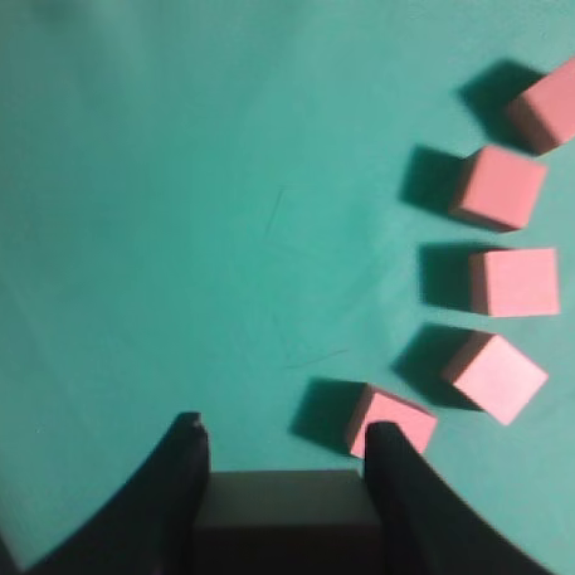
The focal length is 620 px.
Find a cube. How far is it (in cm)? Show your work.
Pixel: (490, 370)
Opposite edges: (462, 348), (527, 402)
Apparent span = sqrt((527 - 462)**2 + (402 - 348)**2) = 85 px
Real span ~ 3.7 cm
Distance from the camera = focal length * real span / apparent span = 620 * 3.7 / 85 = 27.0 cm
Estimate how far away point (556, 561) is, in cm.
30.5
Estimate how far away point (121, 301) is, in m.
0.306
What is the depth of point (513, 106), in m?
0.297
